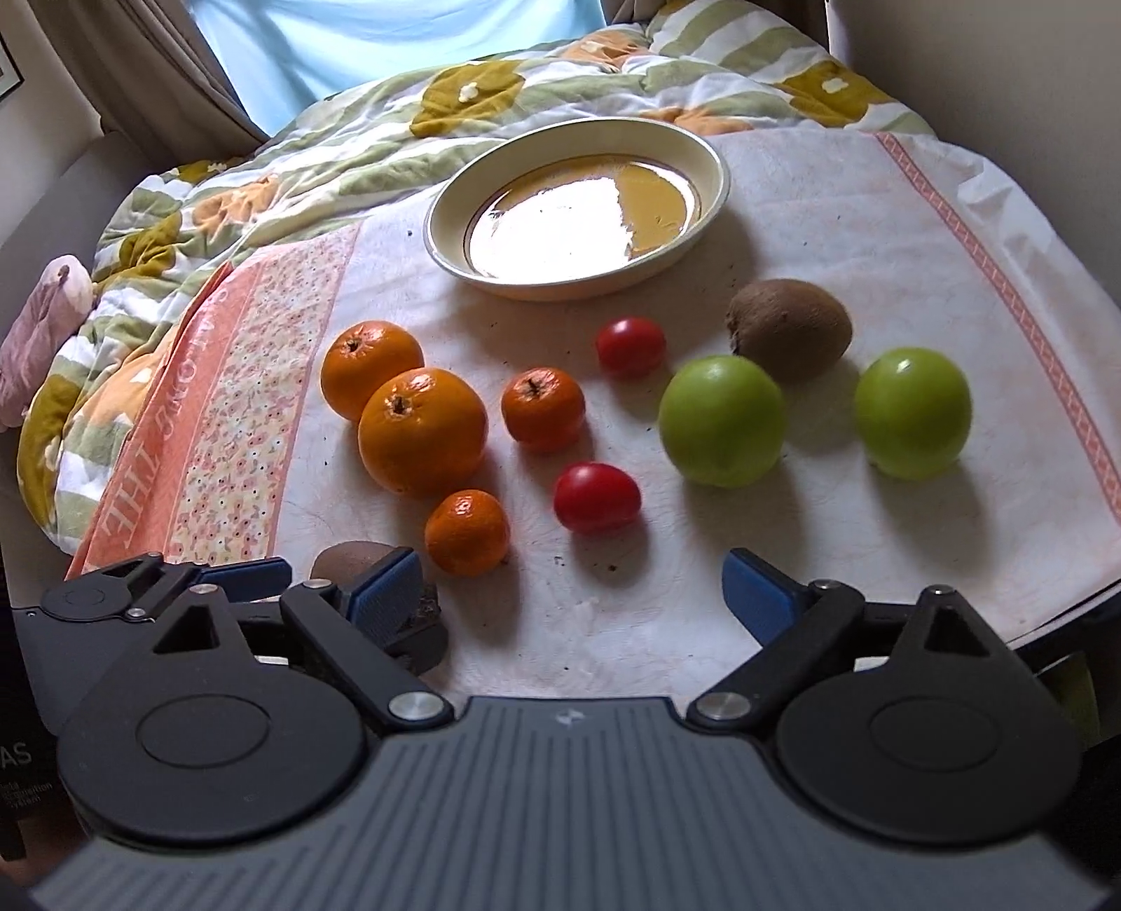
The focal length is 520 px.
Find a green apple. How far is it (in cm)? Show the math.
Location: (721, 415)
Edges: (710, 484), (733, 355)
Size in pixels = √((733 - 710)² + (484 - 355)²) = 131 px
Physical size ≈ 5.0 cm
Distance = focal length × physical size / size in pixels = 520 × 5.0 / 131 = 19.8 cm
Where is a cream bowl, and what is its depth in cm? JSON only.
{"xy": [671, 146], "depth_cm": 33.0}
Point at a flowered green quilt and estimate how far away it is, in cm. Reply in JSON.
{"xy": [710, 68], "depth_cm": 71.6}
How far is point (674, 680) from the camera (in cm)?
17.7
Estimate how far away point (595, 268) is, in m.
0.298
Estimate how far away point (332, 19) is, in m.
1.062
